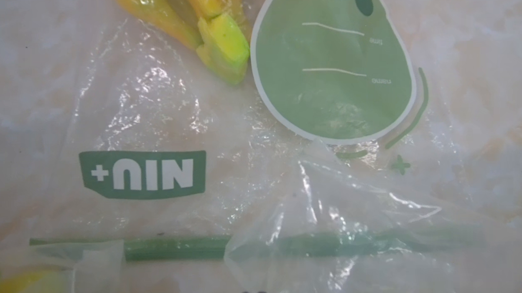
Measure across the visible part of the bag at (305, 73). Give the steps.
Real size ≈ 24.9 cm
Opposite edges: (80, 73), (431, 73)
Size in the image = 431 - 80 = 351 px
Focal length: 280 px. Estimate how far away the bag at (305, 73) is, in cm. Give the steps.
Distance from the camera = focal length · real size / size in the image = 280 · 24.9 / 351 = 19.9 cm
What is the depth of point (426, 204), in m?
0.17
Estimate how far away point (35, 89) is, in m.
0.20
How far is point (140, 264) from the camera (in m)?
0.17
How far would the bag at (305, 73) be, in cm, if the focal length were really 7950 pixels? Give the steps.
Distance from the camera = focal length · real size / size in the image = 7950 · 24.9 / 351 = 564.0 cm
